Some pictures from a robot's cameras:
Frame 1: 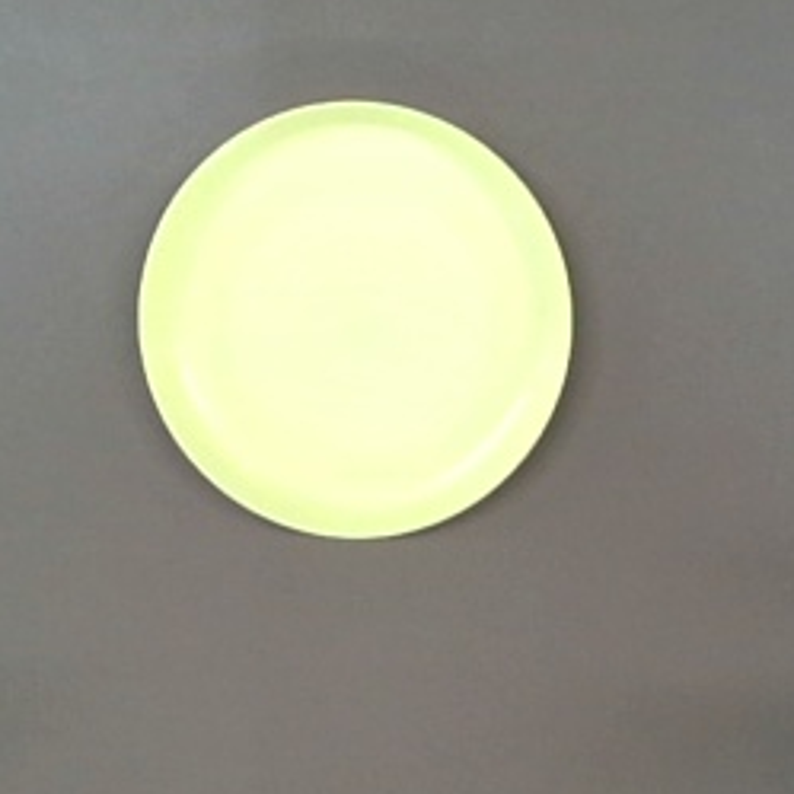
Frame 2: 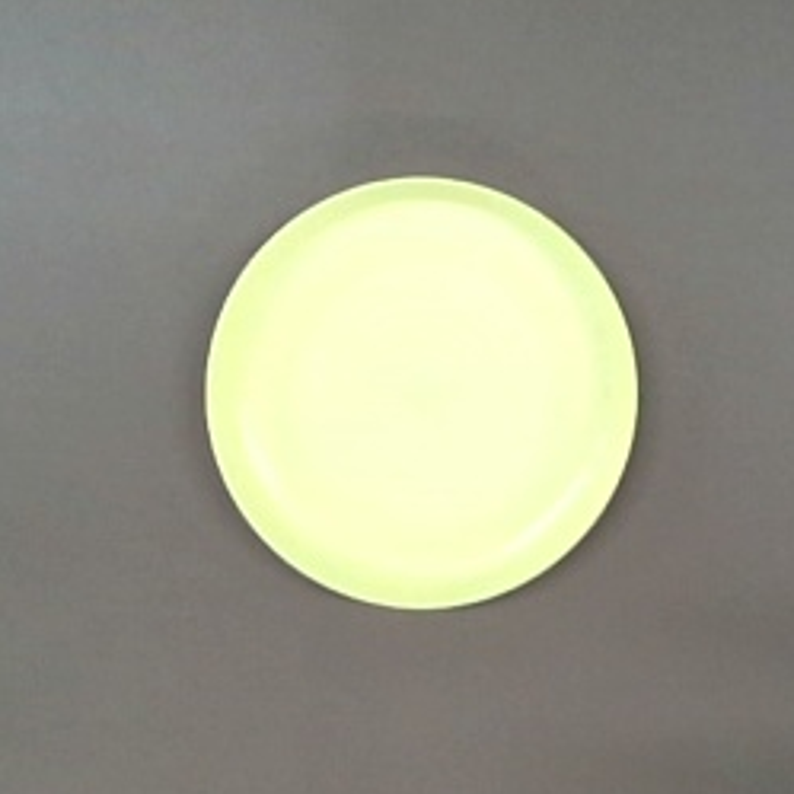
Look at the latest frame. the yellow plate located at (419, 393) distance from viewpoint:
543 mm
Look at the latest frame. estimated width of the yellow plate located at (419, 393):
187 mm
